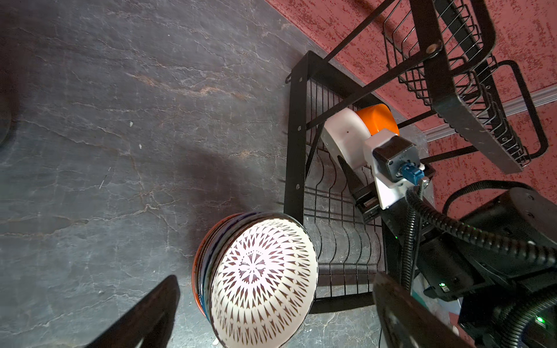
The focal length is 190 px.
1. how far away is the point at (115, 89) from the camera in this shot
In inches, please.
Approx. 9.8 in
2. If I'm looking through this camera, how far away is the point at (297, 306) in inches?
Approx. 8.1 in
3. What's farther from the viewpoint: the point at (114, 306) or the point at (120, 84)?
The point at (120, 84)
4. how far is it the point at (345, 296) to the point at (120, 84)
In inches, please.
Approx. 18.0 in
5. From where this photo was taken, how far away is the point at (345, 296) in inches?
Approx. 13.6 in
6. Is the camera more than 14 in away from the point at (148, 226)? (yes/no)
No
